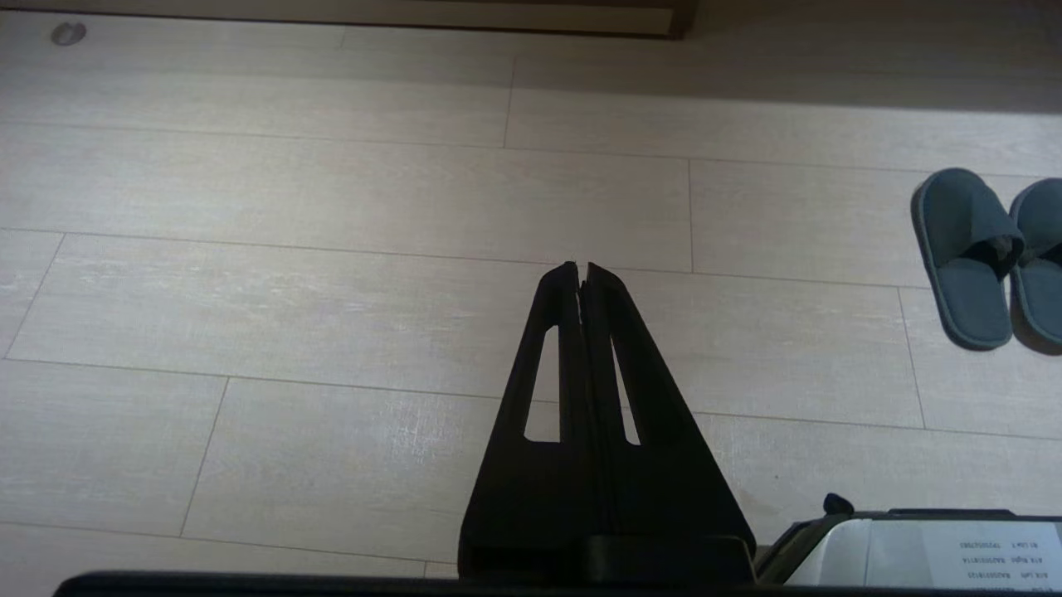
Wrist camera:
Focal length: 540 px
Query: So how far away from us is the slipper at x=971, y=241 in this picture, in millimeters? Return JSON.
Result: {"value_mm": 707}
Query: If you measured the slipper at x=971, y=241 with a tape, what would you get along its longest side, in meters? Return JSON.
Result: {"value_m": 0.260}
